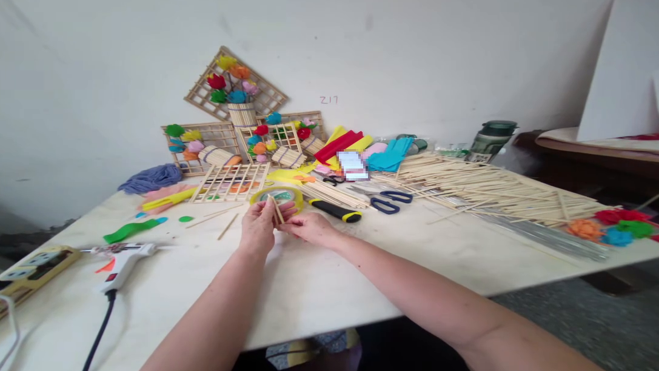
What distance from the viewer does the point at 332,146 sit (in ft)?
2.170

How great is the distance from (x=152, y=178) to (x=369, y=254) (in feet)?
2.382

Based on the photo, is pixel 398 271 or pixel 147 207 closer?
pixel 398 271

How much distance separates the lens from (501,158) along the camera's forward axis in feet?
3.791

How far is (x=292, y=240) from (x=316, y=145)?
476 millimetres

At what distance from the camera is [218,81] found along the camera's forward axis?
52.3cm

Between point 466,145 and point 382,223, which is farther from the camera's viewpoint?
point 466,145

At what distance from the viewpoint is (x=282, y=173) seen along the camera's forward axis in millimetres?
637

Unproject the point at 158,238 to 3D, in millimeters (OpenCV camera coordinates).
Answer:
(-357, 148, 372)

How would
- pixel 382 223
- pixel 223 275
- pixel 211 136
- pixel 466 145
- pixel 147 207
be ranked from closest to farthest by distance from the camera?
1. pixel 223 275
2. pixel 382 223
3. pixel 147 207
4. pixel 211 136
5. pixel 466 145

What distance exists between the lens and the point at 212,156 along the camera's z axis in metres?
0.607

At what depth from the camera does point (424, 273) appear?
9.45 inches

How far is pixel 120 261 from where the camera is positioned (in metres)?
0.299

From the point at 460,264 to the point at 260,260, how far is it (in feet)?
1.053

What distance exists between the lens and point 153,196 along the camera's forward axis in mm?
505

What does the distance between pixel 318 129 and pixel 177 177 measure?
0.540 meters

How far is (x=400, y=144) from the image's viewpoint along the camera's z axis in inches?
28.53

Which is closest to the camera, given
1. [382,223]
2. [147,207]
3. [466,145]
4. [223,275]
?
[223,275]

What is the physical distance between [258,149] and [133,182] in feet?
1.359

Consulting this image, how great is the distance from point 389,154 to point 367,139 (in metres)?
0.140

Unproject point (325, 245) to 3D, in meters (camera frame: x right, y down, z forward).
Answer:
(-0.007, 0.124, 0.294)

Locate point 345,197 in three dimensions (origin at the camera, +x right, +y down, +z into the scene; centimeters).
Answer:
(4.1, 4.2, 49.2)

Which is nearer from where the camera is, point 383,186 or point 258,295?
point 258,295
